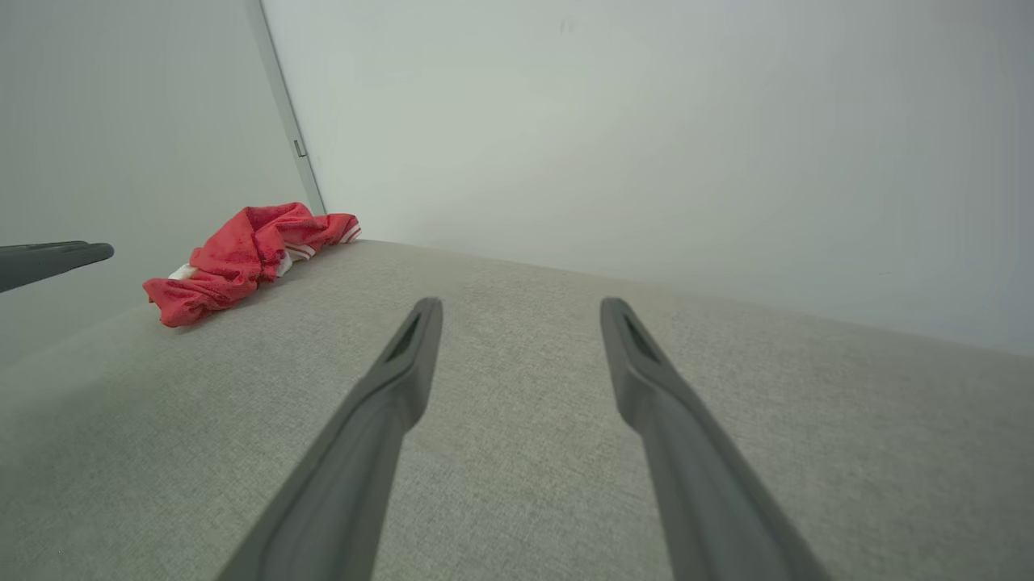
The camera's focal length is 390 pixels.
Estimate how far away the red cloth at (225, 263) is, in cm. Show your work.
Physical size ≈ 18.4 cm
Edge pixels: (155, 303), (312, 216)
Size in pixels = √((312 − 155)² + (303 − 216)²) = 179 px
Depth = focal length × physical size / size in pixels = 390 × 18.4 / 179 = 40.1 cm
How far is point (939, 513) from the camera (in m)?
0.16
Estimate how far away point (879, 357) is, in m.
0.26
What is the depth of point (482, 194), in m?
0.67
